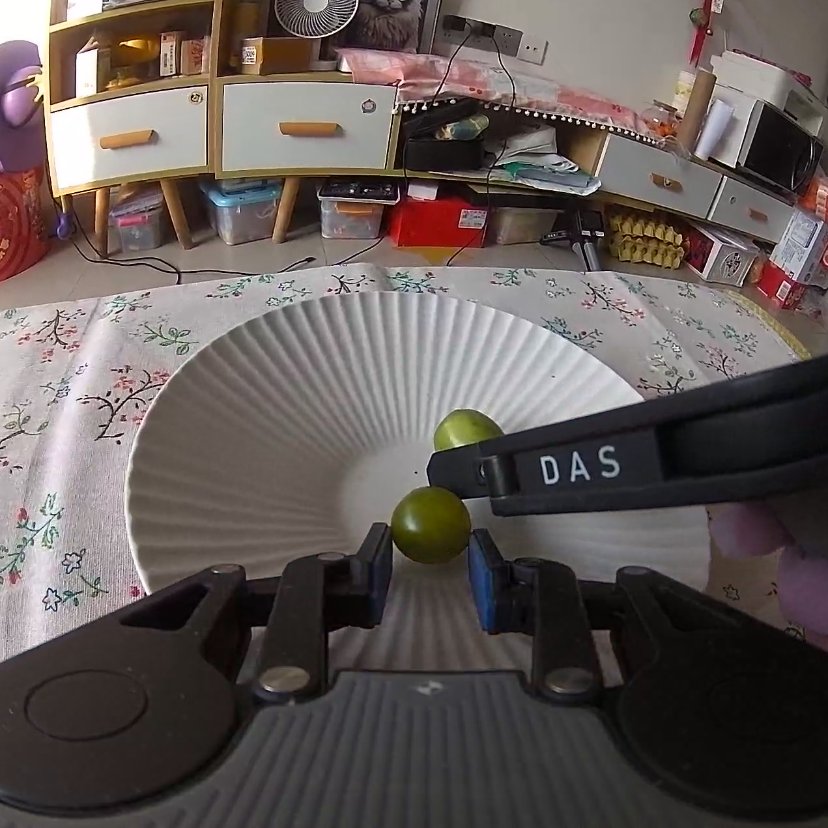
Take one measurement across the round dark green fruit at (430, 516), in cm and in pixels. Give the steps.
True size ≈ 2.5 cm
Endpoints: (430, 486), (430, 563)
Size in the image = 563 - 486 = 77 px
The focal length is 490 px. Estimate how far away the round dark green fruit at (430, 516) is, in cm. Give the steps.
Depth = focal length * true size / size in the image = 490 * 2.5 / 77 = 15.9 cm
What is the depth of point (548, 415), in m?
0.218
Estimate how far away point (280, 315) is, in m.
0.211
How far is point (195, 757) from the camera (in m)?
0.041
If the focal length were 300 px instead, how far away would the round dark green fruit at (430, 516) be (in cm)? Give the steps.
Depth = focal length * true size / size in the image = 300 * 2.5 / 77 = 9.7 cm
